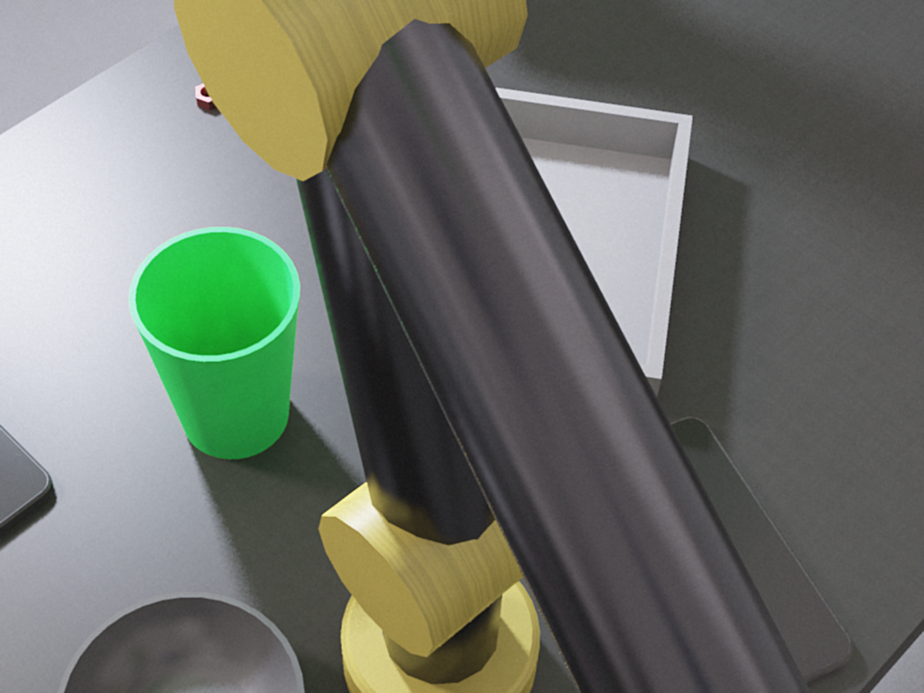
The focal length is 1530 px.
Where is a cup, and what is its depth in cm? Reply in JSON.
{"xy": [221, 316], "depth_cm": 83.7}
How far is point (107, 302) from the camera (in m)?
0.901
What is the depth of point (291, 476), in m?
0.836
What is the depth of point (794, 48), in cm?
104.3
